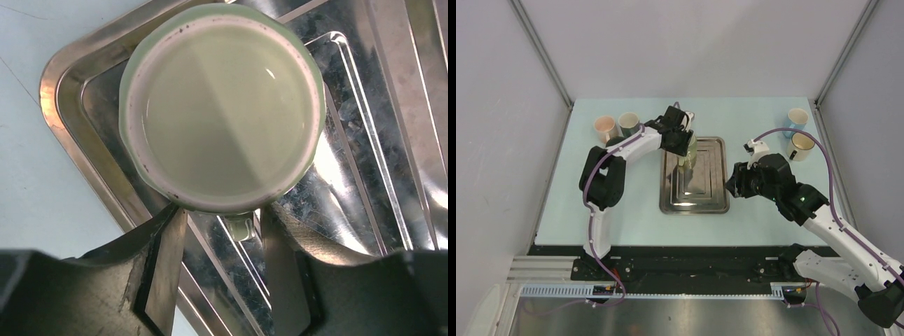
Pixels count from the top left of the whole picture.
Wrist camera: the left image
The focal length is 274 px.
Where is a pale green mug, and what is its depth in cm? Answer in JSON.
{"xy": [224, 105], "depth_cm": 10.5}
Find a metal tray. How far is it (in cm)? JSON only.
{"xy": [392, 140], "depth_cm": 20.5}
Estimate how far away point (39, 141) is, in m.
0.184
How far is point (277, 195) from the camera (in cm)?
11.5
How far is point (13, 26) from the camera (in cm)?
16.4
